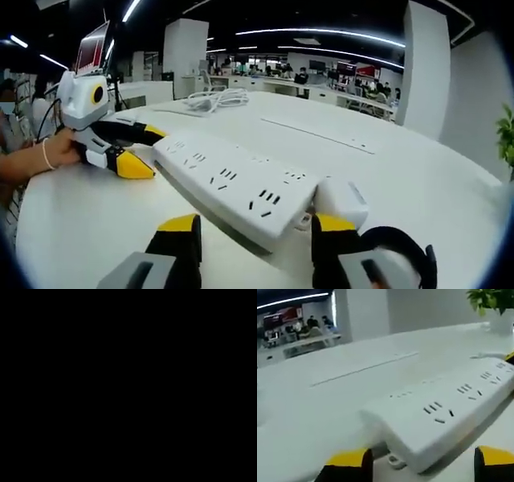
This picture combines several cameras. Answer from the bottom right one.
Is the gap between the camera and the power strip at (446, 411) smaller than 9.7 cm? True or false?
False
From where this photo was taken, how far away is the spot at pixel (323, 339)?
Approximately 236.6 cm
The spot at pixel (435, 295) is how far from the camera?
Approximately 261.3 cm
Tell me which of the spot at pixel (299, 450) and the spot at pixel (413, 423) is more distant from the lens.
The spot at pixel (299, 450)
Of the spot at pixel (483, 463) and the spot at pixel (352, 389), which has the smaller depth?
The spot at pixel (483, 463)
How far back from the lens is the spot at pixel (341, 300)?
Approximately 254.6 cm
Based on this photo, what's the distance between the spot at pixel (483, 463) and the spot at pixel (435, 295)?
Approximately 307.7 cm
